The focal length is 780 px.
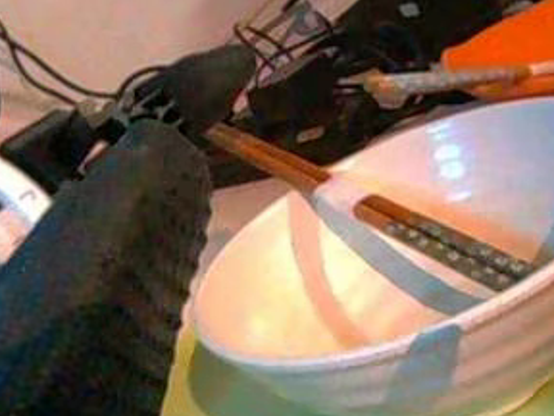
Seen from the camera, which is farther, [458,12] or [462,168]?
[458,12]

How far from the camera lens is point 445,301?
0.991ft

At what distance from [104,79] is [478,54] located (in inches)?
18.73

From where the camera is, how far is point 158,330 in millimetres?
83

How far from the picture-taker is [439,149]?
0.329m

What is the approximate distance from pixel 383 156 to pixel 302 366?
5.83 inches

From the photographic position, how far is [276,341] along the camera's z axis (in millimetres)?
289

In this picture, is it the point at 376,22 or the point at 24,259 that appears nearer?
the point at 24,259

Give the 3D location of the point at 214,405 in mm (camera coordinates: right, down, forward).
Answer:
(-26, 83, 344)

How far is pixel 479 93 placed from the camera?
364mm

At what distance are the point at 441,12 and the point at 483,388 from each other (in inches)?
20.23

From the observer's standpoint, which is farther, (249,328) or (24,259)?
(249,328)

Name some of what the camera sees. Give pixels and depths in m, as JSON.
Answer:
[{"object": "white bowl", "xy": [404, 255], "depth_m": 0.315}]

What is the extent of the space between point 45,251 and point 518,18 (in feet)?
1.473

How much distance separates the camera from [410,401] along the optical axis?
21.5cm

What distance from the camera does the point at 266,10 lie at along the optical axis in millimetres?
843

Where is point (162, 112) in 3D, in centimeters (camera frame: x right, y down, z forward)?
(-4.1, -3.5, 28.2)

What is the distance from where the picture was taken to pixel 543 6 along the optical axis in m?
0.470
